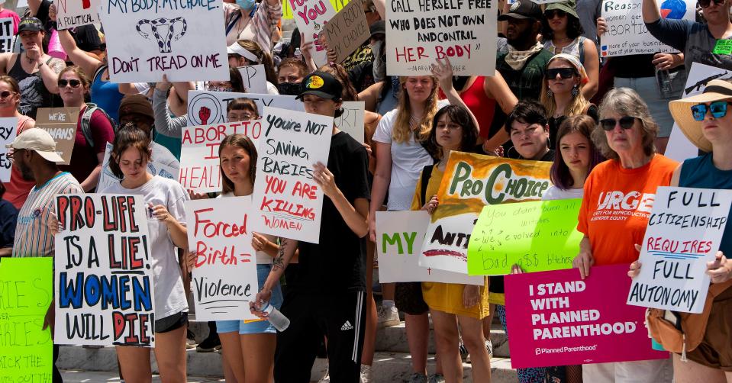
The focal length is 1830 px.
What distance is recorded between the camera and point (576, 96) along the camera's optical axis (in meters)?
12.7

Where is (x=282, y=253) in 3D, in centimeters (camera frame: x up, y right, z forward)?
(-40, -54, 1170)

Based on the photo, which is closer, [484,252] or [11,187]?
[484,252]

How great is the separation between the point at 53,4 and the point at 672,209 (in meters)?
12.5

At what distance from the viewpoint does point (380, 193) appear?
13242 mm

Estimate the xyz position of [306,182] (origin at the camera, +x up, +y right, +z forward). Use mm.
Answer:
(54, -367, 11298)

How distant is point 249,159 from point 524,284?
276 cm

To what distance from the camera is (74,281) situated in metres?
12.5

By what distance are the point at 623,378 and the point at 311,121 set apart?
8.87ft

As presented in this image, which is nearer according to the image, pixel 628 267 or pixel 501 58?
pixel 628 267

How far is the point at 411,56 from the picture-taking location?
13263 millimetres

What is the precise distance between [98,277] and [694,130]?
4799 mm

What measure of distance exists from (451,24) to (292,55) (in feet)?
21.5

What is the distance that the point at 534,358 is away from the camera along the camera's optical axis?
10.0 metres

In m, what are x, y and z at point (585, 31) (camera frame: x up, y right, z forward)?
(1.56, 2.15, 17.93)

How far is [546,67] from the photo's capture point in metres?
13.2

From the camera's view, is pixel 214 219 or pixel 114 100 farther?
pixel 114 100

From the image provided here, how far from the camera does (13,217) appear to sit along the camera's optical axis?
13.7 metres

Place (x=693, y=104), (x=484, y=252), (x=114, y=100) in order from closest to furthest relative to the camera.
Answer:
(x=693, y=104), (x=484, y=252), (x=114, y=100)

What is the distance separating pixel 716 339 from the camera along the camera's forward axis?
8.52 m

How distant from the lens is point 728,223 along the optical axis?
8468 mm

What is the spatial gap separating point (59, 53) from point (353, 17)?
685 centimetres

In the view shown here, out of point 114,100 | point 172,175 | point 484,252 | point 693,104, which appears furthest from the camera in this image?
point 114,100
